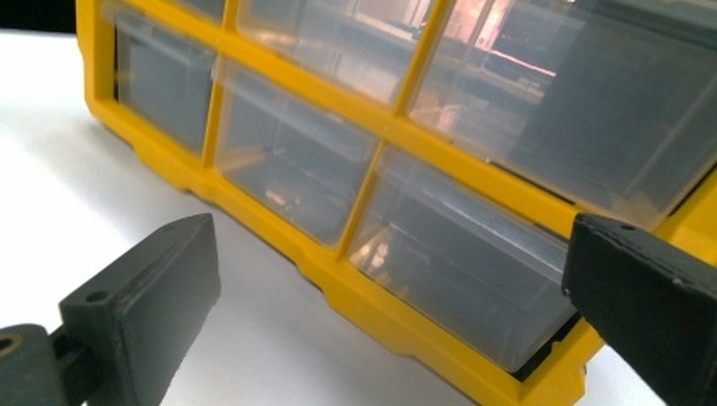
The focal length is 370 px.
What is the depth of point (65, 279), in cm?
18.0
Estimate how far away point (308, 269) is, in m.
0.221
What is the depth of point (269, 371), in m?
0.175
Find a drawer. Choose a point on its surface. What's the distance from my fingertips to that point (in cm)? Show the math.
Where the fingertips would meet: at (387, 223), depth: about 11.2 cm
Drawer: at (460, 271), depth: about 18.7 cm
Ahead = object depth - fingertip depth = 18.7 - 11.2 = 7.5 cm
Right of the fingertips: about 4.3 cm
Down from the fingertips: about 2.9 cm
Total distance = sqrt(ahead^2 + right^2 + down^2) = sqrt(7.5^2 + 4.3^2 + 2.9^2) = 9.1 cm
